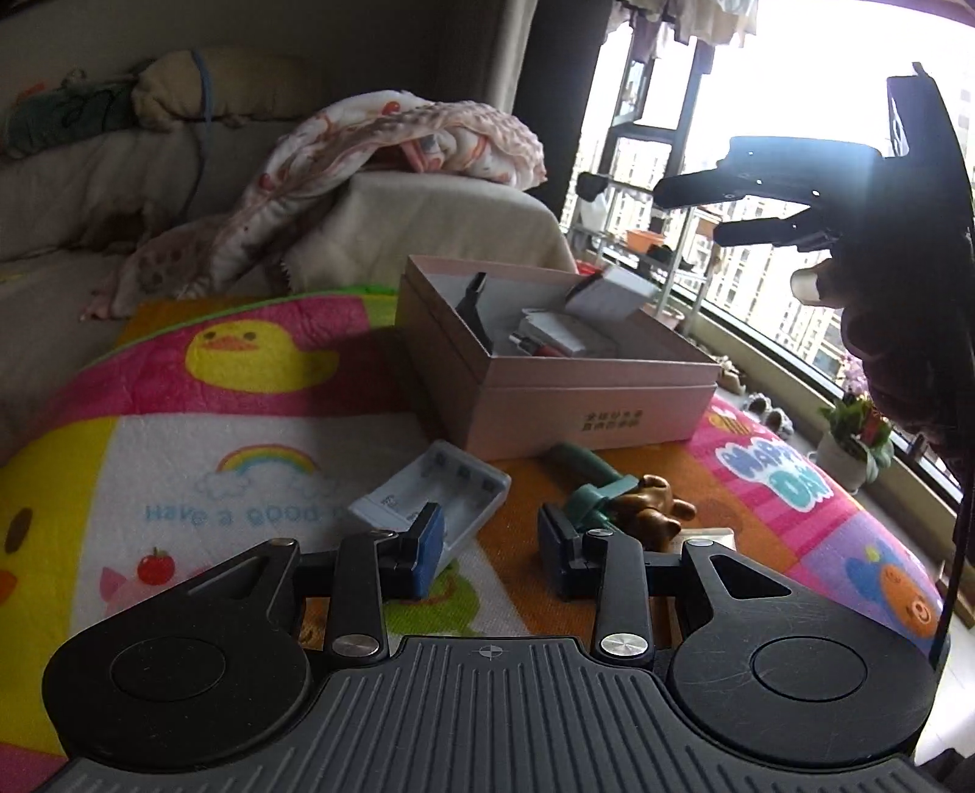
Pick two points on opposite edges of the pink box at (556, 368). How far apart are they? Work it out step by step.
Real size: about 23.4 cm
Endpoints: (409, 353), (715, 385)
Size in the image = sqrt((715 - 409)^2 + (385 - 353)^2) = 308 px
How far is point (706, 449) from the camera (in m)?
0.333
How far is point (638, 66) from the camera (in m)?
2.119
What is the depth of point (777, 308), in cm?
198.5
